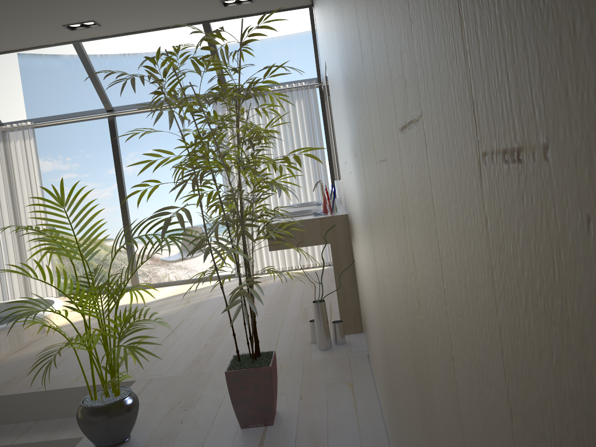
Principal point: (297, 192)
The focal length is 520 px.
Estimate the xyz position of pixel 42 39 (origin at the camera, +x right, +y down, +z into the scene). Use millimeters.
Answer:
(-2540, -1526, 5127)

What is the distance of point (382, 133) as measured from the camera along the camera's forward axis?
36.2 inches

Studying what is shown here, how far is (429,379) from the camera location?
747 mm

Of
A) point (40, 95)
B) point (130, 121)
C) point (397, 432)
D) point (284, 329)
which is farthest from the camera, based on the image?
point (130, 121)

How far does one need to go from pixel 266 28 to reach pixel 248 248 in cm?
390

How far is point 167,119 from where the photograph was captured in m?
16.0

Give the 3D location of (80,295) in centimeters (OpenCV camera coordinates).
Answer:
(-85, 40, 202)

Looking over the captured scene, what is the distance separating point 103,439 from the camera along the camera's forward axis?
7.06 ft

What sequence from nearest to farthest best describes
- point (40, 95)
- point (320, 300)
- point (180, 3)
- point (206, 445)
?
1. point (206, 445)
2. point (320, 300)
3. point (180, 3)
4. point (40, 95)

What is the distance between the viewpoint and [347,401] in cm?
236

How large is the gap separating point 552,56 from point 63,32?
5543 millimetres

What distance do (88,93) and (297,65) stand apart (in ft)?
20.8

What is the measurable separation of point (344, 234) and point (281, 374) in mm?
961

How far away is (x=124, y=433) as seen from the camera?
220 centimetres

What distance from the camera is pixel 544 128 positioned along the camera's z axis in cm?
26

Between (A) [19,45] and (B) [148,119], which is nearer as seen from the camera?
(A) [19,45]

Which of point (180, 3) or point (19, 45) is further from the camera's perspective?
point (19, 45)

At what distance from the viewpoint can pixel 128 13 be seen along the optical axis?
4.74 meters

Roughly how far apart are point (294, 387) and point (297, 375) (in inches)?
5.9

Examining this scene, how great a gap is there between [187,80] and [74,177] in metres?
4.47

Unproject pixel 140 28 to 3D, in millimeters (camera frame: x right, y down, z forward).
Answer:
(-1591, -1655, 5207)

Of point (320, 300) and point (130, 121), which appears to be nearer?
point (320, 300)

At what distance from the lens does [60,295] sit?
612cm
